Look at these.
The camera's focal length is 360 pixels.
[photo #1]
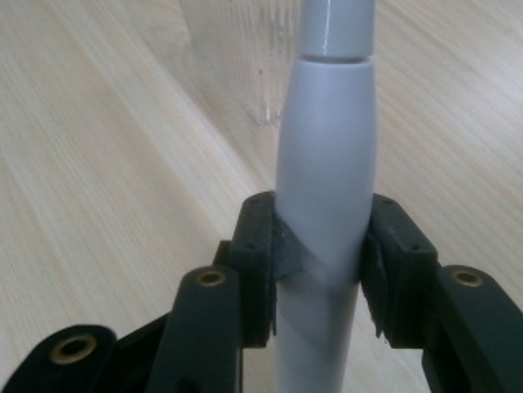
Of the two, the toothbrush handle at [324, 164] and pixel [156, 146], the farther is pixel [156, 146].
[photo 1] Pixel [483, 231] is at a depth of 8.3 in.
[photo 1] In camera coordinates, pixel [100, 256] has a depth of 8.2 in.
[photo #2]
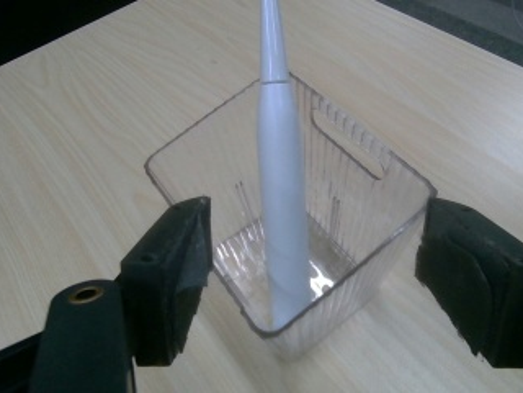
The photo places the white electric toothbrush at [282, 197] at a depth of 7.3 in.
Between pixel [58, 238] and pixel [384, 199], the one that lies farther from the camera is pixel [58, 238].
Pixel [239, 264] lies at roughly 10.1 in from the camera.
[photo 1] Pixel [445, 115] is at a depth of 9.8 in.
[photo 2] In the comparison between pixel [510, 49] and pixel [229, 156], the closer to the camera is pixel [229, 156].
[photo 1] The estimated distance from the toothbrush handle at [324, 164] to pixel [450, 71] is 9.7 in.
